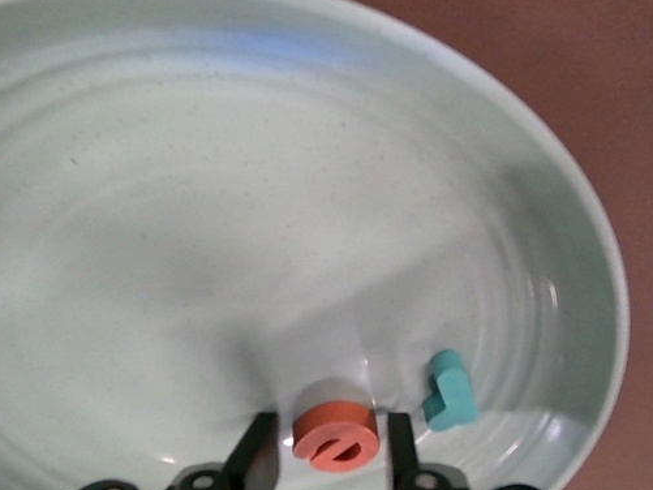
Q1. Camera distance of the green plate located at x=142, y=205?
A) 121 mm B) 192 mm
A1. A

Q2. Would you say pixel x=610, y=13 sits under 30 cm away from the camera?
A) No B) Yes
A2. B

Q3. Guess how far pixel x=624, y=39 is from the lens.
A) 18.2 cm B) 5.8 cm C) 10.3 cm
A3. C

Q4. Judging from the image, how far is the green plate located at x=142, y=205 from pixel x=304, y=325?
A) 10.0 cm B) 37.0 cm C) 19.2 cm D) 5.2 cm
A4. D

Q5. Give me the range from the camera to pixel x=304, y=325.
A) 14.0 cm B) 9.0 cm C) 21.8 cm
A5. A

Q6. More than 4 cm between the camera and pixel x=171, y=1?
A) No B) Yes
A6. B

